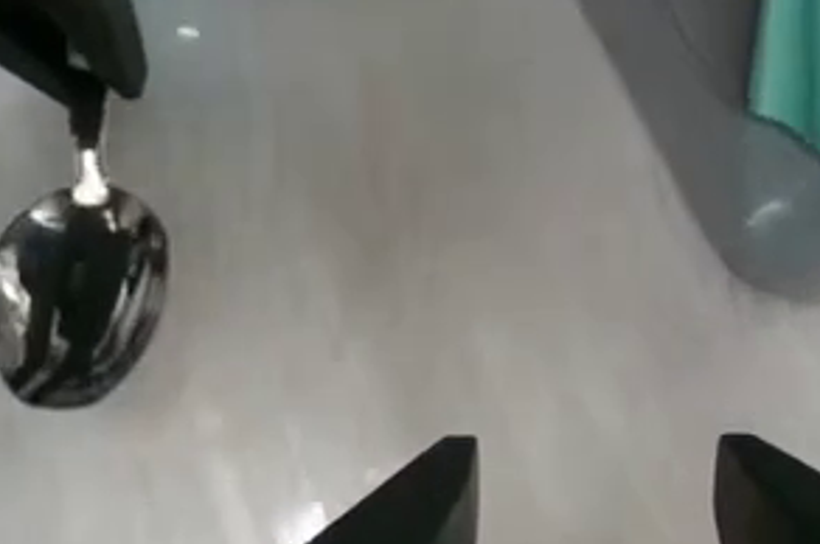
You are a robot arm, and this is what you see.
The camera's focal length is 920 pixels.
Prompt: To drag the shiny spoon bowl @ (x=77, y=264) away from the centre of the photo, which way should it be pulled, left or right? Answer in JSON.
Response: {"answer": "left"}

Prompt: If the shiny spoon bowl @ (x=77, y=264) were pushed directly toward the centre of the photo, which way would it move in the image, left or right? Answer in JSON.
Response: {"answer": "right"}

